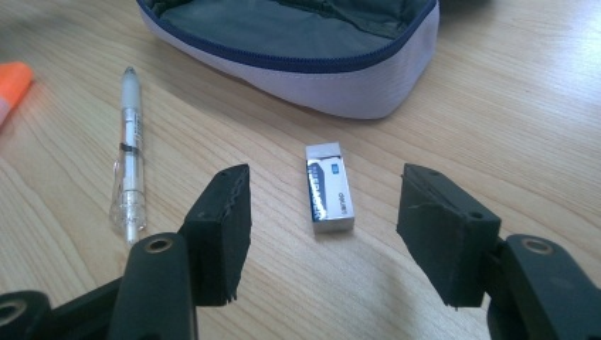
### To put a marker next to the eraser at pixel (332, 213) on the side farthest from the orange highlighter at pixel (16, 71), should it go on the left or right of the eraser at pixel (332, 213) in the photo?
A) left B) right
B

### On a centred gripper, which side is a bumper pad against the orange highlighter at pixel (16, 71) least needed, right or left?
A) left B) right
B

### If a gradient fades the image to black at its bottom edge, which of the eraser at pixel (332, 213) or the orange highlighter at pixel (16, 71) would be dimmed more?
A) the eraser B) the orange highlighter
A

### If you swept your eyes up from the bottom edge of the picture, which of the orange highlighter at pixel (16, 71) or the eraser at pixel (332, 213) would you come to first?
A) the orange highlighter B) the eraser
B

